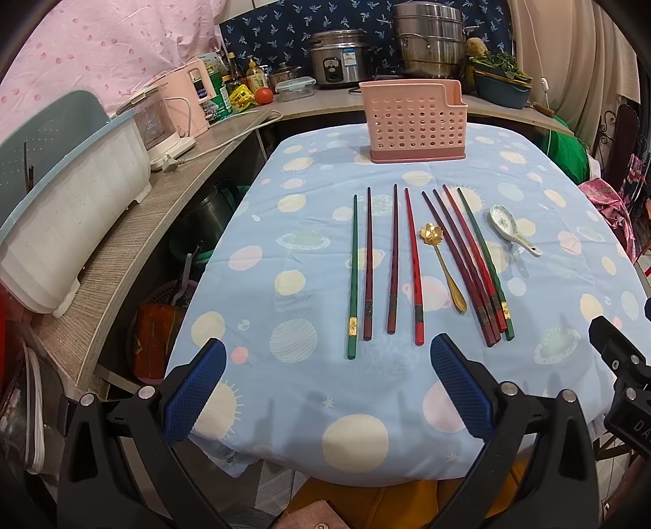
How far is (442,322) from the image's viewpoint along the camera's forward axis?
21.0cm

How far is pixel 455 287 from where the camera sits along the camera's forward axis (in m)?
0.230

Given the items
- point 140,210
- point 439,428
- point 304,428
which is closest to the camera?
point 439,428

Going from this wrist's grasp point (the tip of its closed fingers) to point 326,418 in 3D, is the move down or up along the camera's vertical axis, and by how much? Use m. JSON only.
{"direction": "down", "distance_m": 0.091}

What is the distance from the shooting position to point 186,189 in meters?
0.358

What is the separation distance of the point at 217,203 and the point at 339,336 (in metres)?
0.553

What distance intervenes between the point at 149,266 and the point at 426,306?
2.348 ft

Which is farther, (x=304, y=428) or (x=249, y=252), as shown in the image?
(x=249, y=252)

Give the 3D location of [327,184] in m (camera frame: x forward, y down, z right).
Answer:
(0.396, -0.129, 0.002)

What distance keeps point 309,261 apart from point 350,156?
27.1 cm

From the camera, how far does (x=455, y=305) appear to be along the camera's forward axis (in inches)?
8.54

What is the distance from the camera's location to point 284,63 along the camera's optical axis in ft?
2.897

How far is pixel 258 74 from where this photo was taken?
853 millimetres

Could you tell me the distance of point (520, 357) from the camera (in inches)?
6.51

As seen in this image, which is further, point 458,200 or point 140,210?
point 140,210

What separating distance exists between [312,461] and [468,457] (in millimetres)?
124

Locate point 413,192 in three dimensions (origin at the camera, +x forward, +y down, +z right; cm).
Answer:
(34.4, -10.5, 12.8)

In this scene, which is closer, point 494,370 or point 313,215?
point 494,370

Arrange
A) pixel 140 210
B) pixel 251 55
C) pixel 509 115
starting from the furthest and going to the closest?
pixel 251 55 > pixel 509 115 > pixel 140 210

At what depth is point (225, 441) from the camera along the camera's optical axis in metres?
0.171

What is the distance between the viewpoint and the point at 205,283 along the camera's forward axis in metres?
0.304

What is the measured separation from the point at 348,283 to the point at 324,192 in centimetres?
18.0

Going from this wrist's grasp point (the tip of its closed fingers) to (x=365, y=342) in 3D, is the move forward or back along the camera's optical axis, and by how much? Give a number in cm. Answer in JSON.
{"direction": "forward", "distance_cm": 8.6}

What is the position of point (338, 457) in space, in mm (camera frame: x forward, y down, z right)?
(152, 151, 10)

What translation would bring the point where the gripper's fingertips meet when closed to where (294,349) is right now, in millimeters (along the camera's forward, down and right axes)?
(93, 45, -29)

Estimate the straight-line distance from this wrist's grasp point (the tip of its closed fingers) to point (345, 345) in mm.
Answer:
97

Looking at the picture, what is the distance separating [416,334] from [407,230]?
0.139 m
